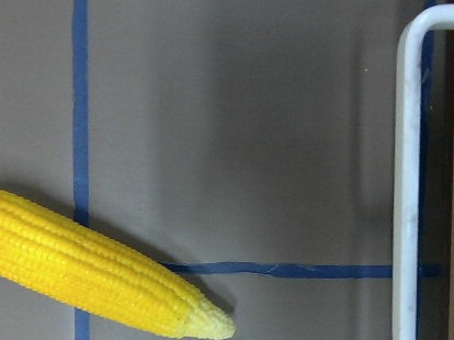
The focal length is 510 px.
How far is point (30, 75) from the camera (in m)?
0.345
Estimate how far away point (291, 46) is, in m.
0.363
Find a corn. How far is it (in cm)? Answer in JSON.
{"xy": [18, 240], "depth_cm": 31.6}
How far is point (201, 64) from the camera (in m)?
0.357
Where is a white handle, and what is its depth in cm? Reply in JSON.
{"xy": [450, 15], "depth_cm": 23.9}
